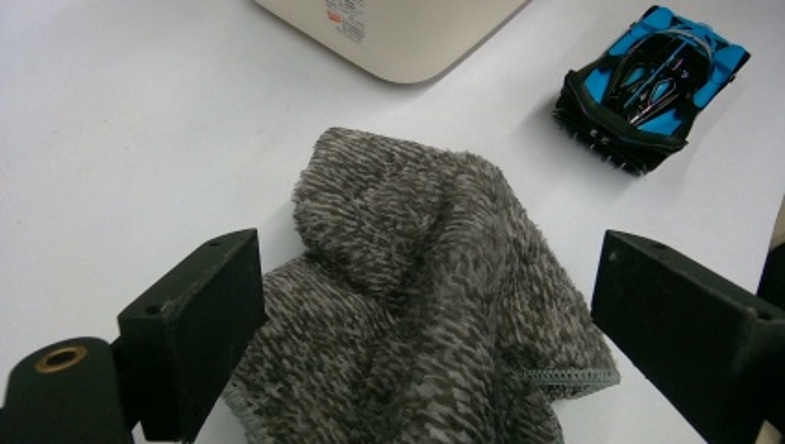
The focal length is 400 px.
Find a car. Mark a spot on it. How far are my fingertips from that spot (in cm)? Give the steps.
Where the fingertips would meet: pixel (426, 248), depth ~ 11.4 cm
Car: pixel (634, 98), depth ~ 21.1 cm
Ahead = object depth - fingertip depth = 21.1 - 11.4 = 9.7 cm
Right of the fingertips ~ 11.8 cm
Down from the fingertips ~ -7.3 cm
Total distance = sqrt(ahead**2 + right**2 + down**2) = sqrt(9.7**2 + 11.8**2 + (-7.3)**2) = 16.9 cm
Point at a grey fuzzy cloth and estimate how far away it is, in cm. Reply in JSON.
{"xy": [423, 343], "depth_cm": 10.2}
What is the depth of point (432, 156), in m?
0.161
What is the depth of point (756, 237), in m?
0.208
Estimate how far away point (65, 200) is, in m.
0.201
